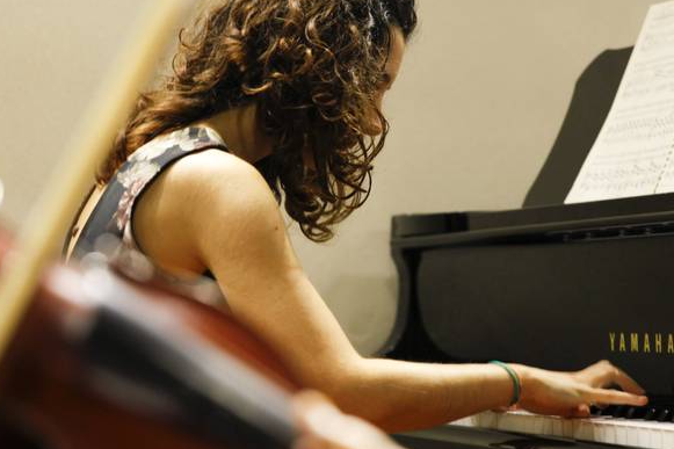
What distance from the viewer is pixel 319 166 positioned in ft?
5.33

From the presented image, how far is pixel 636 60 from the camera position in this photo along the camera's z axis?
2.32 m

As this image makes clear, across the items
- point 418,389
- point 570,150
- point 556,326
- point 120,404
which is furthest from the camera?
point 570,150

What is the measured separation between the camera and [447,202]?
2.99 metres

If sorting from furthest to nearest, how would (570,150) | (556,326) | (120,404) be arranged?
(570,150), (556,326), (120,404)

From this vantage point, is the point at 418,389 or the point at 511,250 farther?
the point at 511,250

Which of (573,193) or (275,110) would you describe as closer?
(275,110)

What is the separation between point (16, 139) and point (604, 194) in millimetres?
1368

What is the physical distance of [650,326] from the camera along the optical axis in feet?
5.79

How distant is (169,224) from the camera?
131 cm

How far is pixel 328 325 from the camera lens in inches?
51.4

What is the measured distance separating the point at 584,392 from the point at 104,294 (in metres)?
1.27

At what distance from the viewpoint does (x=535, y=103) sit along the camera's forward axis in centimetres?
311

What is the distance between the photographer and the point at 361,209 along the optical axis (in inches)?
112

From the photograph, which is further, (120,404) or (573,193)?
(573,193)

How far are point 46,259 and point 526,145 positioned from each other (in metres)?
2.71

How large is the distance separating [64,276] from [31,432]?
3.3 inches

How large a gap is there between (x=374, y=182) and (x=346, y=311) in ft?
1.24

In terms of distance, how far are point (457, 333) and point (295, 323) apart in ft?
2.88

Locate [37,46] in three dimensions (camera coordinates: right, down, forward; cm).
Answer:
(-72, -43, 247)

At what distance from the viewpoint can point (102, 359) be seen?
1.69 ft

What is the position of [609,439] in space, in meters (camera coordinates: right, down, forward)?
(0.43, 0.34, 1.60)

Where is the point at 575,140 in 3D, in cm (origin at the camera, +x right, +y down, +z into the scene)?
(55, -19, 236)
